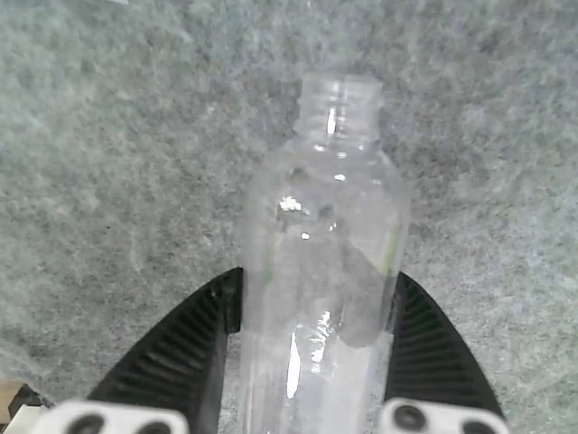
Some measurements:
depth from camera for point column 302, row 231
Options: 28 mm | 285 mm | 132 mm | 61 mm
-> 132 mm
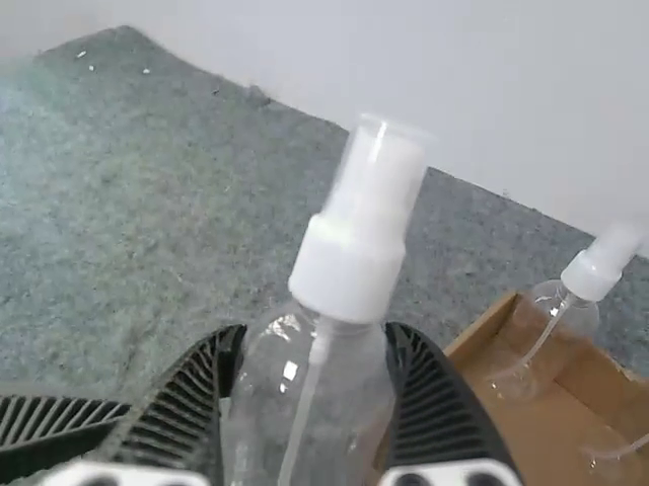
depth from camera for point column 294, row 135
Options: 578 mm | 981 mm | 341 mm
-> 578 mm
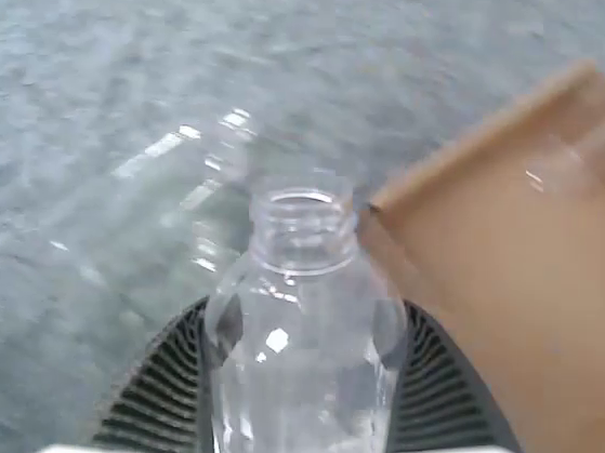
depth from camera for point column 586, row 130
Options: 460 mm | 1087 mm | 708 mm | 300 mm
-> 300 mm
